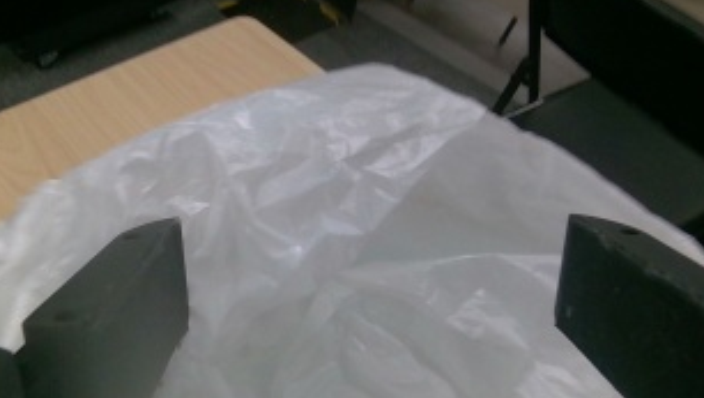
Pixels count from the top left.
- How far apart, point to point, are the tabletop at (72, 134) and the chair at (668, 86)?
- The distance is about 749 mm.
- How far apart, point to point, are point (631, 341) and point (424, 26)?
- The distance is about 2003 mm.
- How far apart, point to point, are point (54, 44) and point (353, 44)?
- The distance is about 977 mm.
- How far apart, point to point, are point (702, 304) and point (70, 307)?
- The distance is about 87 mm.
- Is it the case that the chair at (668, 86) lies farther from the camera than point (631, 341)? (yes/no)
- Yes.
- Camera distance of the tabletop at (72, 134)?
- I'd say 529 mm.
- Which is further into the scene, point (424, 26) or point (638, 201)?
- Point (424, 26) sits farther back.
